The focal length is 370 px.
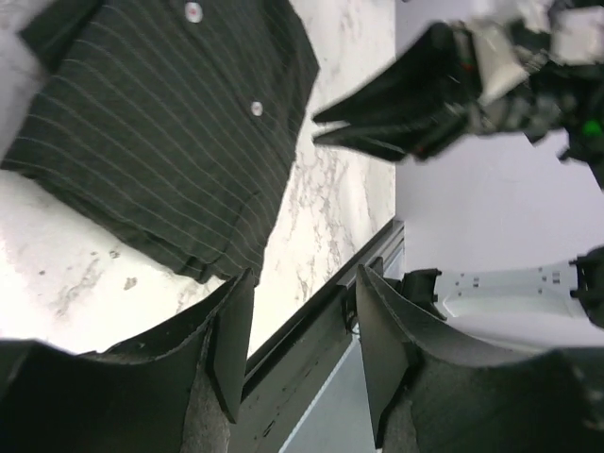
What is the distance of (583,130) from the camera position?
11.15 inches

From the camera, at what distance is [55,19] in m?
0.191

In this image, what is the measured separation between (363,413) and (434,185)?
53.4 centimetres

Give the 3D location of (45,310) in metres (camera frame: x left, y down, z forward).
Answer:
(0.150, 0.047, 0.209)

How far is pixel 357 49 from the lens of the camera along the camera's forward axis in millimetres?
578

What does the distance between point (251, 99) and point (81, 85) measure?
136 mm

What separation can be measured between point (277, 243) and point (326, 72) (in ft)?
0.791

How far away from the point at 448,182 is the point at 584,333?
420 mm

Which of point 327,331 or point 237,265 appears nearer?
point 237,265

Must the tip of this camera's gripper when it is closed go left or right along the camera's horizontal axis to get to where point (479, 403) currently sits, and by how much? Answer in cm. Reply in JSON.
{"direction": "right", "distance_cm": 2.5}

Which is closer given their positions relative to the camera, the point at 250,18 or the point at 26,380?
the point at 26,380

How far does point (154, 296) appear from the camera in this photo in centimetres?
27.7

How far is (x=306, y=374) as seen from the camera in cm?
51.2

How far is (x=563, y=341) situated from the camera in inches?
30.82

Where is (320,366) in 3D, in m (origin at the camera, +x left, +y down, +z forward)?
(-0.020, 0.206, 0.549)

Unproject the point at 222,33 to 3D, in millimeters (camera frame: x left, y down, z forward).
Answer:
(62, -141, 265)

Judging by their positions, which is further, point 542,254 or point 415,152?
point 542,254

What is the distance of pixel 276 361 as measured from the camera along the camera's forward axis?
0.446 m

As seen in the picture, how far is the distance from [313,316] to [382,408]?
43.7 centimetres

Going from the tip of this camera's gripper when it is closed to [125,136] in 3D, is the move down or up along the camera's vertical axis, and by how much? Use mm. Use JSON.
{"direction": "up", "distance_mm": 71}

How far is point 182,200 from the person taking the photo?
25.1 cm

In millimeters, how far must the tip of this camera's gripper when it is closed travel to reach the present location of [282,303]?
305

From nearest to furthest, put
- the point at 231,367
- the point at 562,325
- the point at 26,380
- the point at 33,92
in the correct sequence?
the point at 26,380 < the point at 231,367 < the point at 33,92 < the point at 562,325

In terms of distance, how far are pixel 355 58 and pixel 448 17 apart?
327 millimetres

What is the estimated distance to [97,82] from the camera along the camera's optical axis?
19.4cm

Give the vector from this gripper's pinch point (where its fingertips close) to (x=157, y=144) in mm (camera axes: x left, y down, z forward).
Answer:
(92, -71, 82)

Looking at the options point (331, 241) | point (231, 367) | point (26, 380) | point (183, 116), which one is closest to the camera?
point (26, 380)
